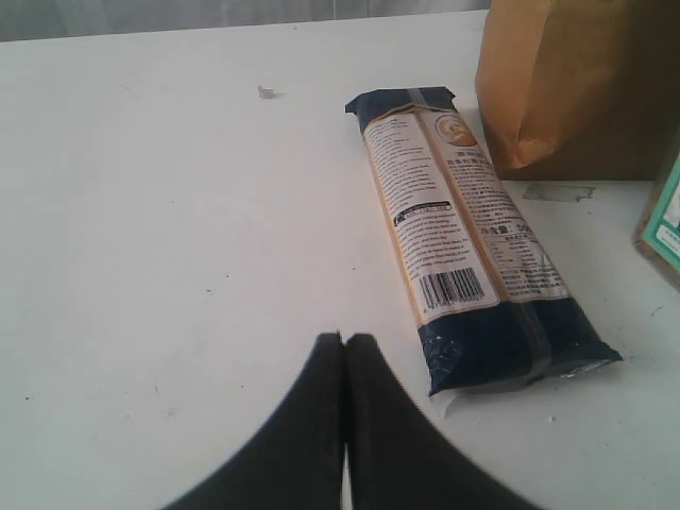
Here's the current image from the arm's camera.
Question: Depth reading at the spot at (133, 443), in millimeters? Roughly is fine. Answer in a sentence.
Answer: The spot at (133, 443) has a depth from the camera of 247 millimetres.

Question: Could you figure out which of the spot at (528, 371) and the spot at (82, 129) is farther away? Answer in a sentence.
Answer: Seen from the camera, of the spot at (528, 371) and the spot at (82, 129) the further one is the spot at (82, 129).

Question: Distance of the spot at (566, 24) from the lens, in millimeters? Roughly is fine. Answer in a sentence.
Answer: The spot at (566, 24) lies at roughly 303 millimetres from the camera.

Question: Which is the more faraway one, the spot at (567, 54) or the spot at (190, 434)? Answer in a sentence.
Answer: Given the spot at (567, 54) and the spot at (190, 434), the farther one from the lens is the spot at (567, 54).

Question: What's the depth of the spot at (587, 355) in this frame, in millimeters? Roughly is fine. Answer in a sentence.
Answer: Judging by eye, the spot at (587, 355) is 260 millimetres from the camera.

